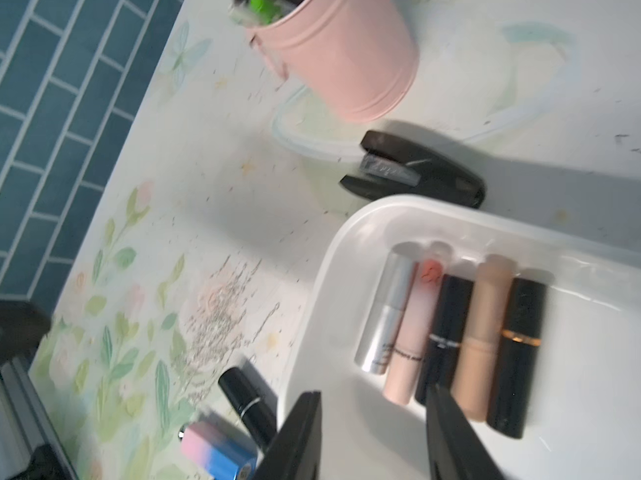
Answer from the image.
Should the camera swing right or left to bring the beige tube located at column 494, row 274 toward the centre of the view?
right
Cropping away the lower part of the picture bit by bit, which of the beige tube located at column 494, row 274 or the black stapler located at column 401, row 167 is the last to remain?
the black stapler
